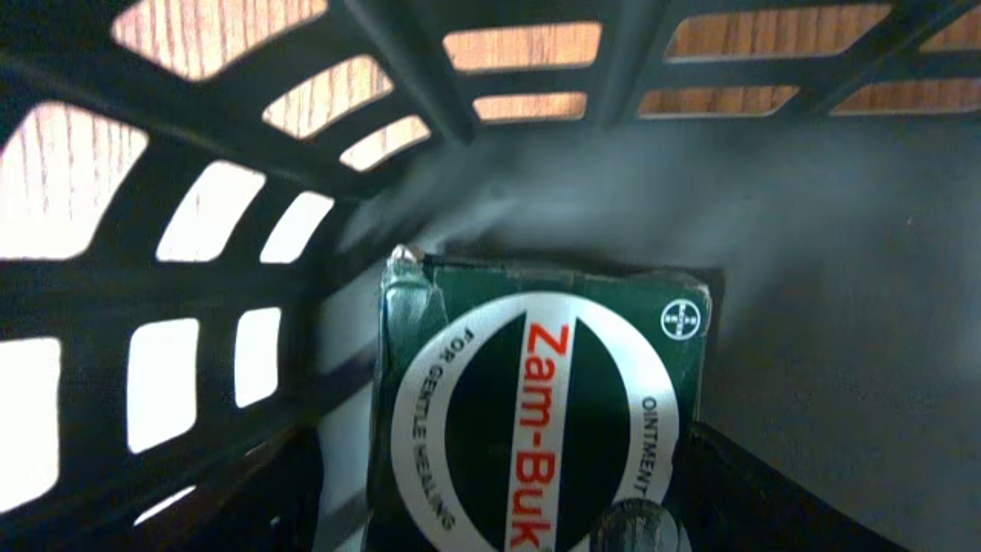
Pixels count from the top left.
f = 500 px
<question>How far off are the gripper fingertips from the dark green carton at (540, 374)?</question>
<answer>about 1.8 cm</answer>
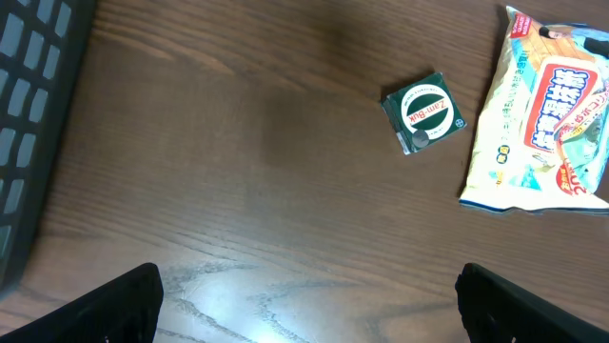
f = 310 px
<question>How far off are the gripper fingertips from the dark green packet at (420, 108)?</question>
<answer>about 25.4 cm</answer>
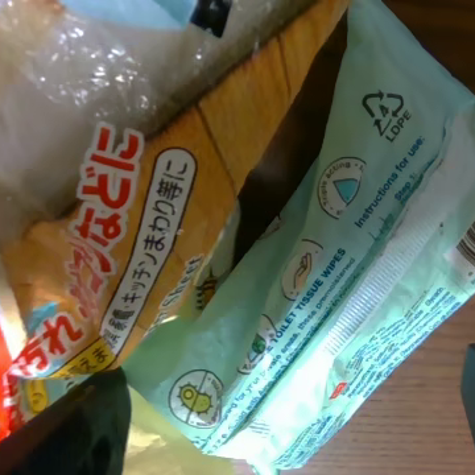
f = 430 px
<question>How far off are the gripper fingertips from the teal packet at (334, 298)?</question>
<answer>about 2.4 cm</answer>
